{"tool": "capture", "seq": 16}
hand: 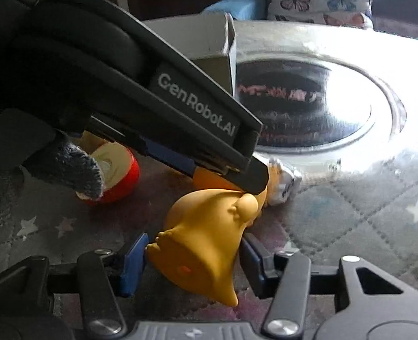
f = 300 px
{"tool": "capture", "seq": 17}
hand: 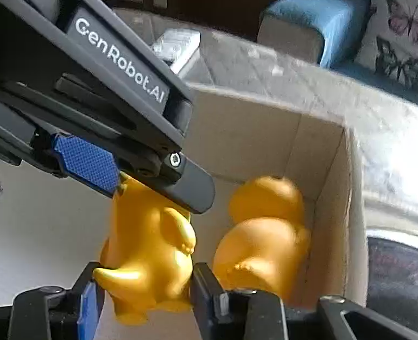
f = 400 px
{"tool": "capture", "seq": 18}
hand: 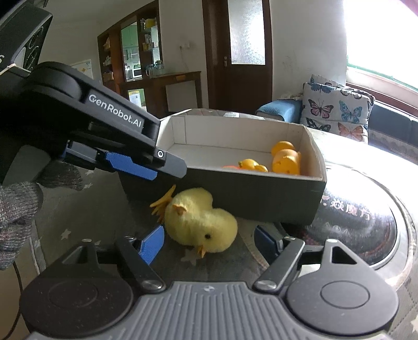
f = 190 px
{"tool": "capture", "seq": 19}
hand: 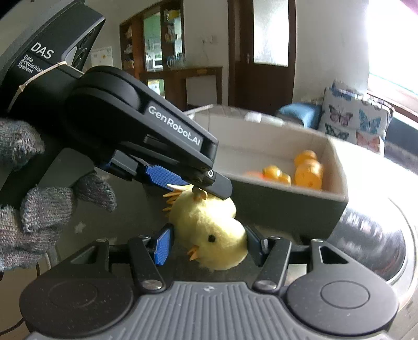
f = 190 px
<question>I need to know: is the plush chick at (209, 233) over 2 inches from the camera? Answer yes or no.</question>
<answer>Yes.</answer>
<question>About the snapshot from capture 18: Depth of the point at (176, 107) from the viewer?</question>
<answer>109.0 inches.</answer>
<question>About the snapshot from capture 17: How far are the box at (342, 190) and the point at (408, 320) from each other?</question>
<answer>4.0 inches.</answer>
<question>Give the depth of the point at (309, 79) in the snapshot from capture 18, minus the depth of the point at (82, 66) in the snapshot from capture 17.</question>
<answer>56.7 inches.</answer>
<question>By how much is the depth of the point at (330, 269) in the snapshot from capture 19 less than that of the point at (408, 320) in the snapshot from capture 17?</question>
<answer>6.5 inches.</answer>
